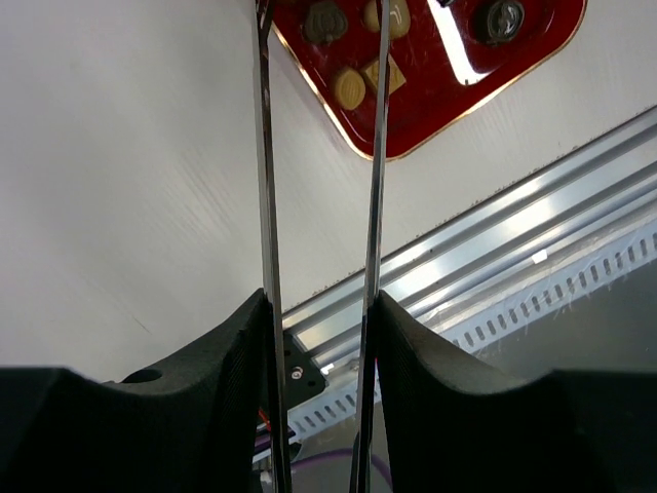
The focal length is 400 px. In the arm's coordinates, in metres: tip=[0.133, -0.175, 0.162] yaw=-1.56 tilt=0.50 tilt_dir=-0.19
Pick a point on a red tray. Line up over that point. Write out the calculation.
Red tray: pixel (455, 72)
Going straight down, the gripper lands at: (299, 193)
Offset right in the image ≈ 0.104 m
Offset up in the image ≈ 0.081 m
Image right, in the arm's axes = (cos(yaw), sin(yaw)) = (cos(-1.56), sin(-1.56)) = (0.011, -1.000)
Image up, in the arm's axes = (-sin(yaw), cos(yaw)) = (1.000, 0.011)
Move = offset right * image right + offset up * image up = 0.104 * (0.011, -1.000) + 0.081 * (1.000, 0.011) = (0.082, -0.103) m
Goal = tip + move = (0.133, -0.175) + (0.082, -0.103) = (0.215, -0.278) m
Distance to move = sqrt(0.082^2 + (-0.103)^2) = 0.132 m
Lined up already (within 0.02 m)? 0.132 >= 0.02, so no
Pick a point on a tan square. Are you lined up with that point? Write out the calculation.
Tan square: pixel (371, 72)
Going straight down, the gripper lands at: (299, 193)
Offset right in the image ≈ 0.045 m
Offset up in the image ≈ 0.080 m
Image right, in the arm's axes = (cos(yaw), sin(yaw)) = (cos(-1.56), sin(-1.56)) = (0.011, -1.000)
Image up, in the arm's axes = (-sin(yaw), cos(yaw)) = (1.000, 0.011)
Move = offset right * image right + offset up * image up = 0.045 * (0.011, -1.000) + 0.080 * (1.000, 0.011) = (0.080, -0.044) m
Goal = tip + move = (0.133, -0.175) + (0.080, -0.044) = (0.213, -0.219) m
Distance to move = sqrt(0.080^2 + (-0.044)^2) = 0.091 m
Lined up (within 0.02 m)? 0.091 >= 0.02, so no
